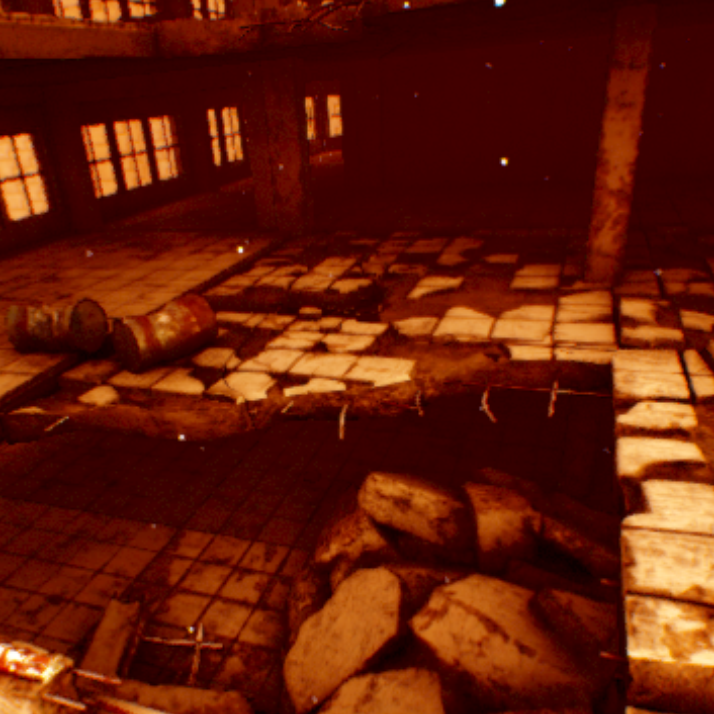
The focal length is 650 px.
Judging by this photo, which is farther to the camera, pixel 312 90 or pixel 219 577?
pixel 312 90

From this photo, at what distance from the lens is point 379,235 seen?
11554 mm

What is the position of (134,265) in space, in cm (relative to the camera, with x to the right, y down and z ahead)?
(-353, -139, 1016)

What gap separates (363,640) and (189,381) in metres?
2.90

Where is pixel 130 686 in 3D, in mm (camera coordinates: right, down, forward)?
(-2065, 3006, 5440)

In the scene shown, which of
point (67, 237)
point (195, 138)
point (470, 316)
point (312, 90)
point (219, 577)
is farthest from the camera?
point (312, 90)

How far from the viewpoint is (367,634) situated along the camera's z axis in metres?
5.78

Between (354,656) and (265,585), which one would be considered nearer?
(354,656)

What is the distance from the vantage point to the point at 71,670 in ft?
7.20

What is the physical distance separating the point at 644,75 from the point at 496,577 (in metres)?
5.21

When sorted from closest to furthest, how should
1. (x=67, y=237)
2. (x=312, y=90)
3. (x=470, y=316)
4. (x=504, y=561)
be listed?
1. (x=504, y=561)
2. (x=470, y=316)
3. (x=67, y=237)
4. (x=312, y=90)

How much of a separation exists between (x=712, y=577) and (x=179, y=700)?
447 cm

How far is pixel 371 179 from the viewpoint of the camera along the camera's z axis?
52.9ft

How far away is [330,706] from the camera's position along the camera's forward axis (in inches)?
208

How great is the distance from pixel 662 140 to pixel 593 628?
39.1ft

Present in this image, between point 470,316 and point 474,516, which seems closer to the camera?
point 474,516

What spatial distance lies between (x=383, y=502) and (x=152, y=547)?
11.5ft

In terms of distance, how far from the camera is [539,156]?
14.9 metres

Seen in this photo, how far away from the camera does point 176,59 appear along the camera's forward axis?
302 inches

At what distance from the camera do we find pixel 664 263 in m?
8.91

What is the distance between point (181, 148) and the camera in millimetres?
16958

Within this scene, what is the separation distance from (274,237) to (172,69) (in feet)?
9.65

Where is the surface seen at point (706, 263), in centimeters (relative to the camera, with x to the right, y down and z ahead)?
(425, -107, 850)
